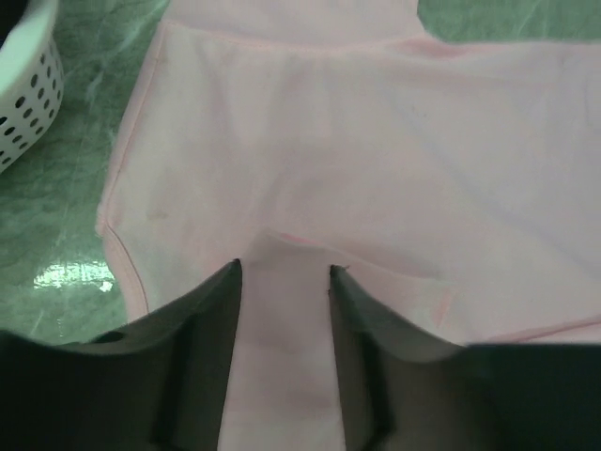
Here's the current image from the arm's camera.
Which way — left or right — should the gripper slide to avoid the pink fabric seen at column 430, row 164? left
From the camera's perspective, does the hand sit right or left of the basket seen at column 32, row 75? right
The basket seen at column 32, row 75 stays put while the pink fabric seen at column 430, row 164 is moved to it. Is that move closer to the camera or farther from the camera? closer
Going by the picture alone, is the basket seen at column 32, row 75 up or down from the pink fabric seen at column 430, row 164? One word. up
